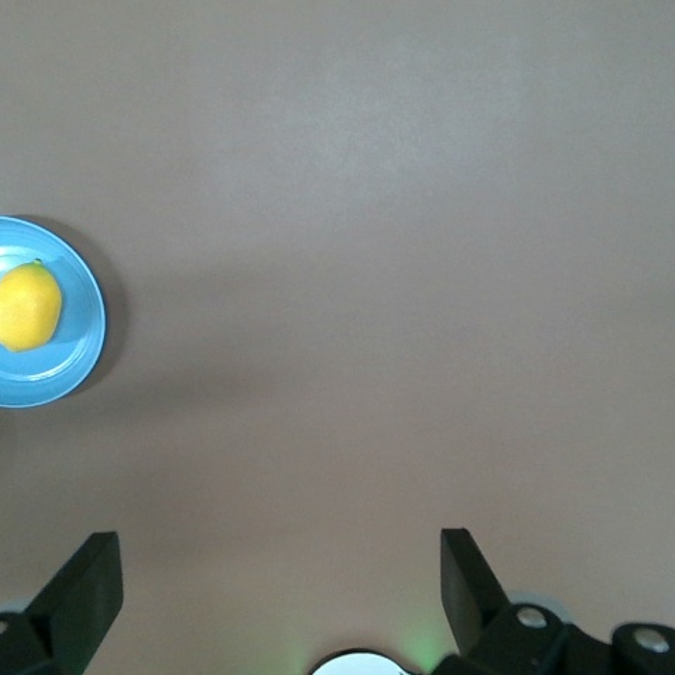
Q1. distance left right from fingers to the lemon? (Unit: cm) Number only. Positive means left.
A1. 25.5

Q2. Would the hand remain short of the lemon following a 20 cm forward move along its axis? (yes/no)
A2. Yes

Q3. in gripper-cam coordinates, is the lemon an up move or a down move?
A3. up

